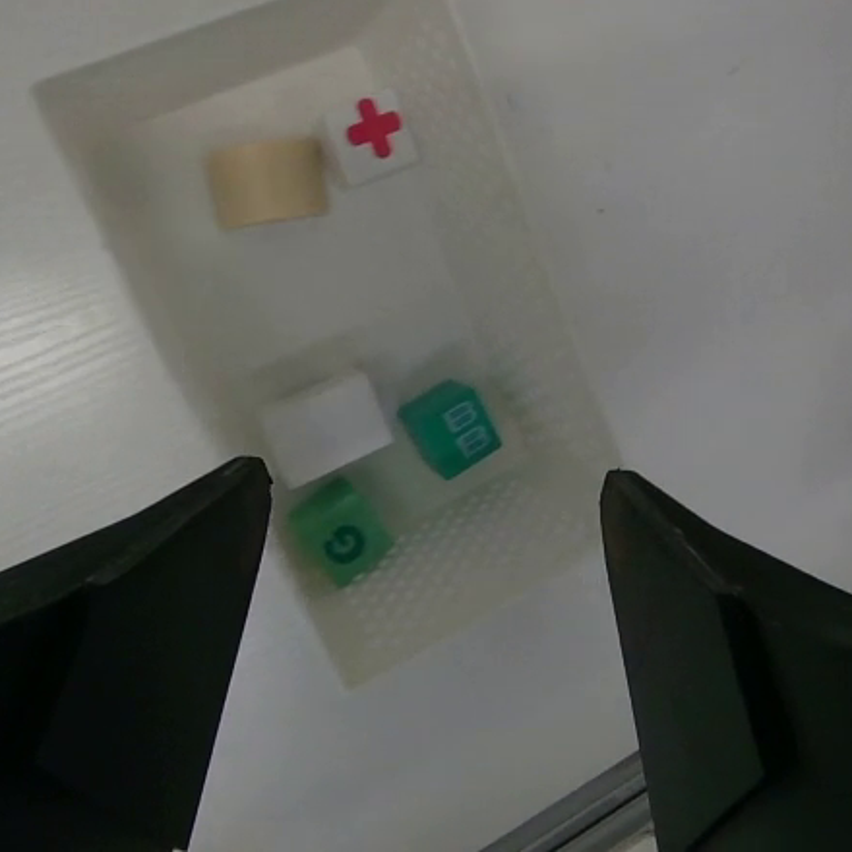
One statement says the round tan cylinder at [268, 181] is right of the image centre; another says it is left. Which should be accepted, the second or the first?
The second.

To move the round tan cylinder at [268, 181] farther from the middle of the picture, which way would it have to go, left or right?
Left.

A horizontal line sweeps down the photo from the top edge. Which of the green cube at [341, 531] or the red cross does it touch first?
The red cross.

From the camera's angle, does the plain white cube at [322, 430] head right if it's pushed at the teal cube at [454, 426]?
Yes.

